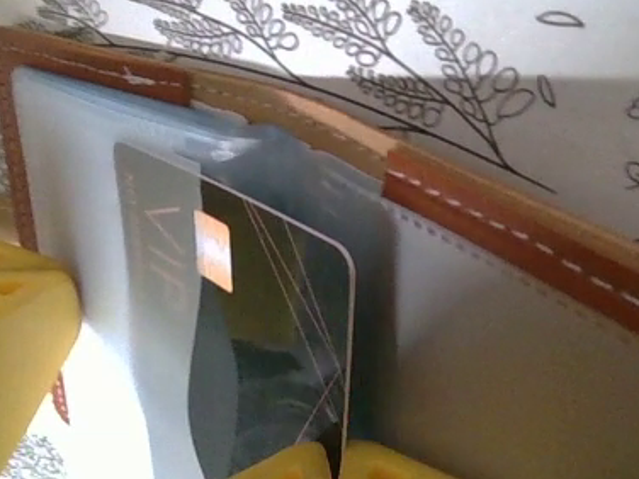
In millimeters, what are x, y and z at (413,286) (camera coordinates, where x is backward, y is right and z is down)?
(-85, 12, 6)

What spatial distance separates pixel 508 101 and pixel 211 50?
49 mm

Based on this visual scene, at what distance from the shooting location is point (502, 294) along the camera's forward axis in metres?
0.077

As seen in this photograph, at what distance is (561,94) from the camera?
2.95 inches

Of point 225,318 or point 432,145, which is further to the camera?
point 225,318

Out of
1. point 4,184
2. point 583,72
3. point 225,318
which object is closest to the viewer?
point 583,72

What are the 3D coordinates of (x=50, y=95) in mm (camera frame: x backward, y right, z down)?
(-124, -50, -27)

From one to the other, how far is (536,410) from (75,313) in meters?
0.094

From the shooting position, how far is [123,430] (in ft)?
0.516

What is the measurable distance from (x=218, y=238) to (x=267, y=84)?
0.025 m

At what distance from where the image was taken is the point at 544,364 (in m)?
0.076

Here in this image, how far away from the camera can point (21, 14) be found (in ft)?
0.429

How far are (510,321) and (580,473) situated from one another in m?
0.019

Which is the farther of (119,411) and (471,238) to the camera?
(119,411)

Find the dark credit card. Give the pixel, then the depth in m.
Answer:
[269,326], 0.100 m

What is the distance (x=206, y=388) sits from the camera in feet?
0.393

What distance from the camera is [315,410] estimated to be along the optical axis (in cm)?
9.9

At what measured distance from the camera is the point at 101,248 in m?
0.129
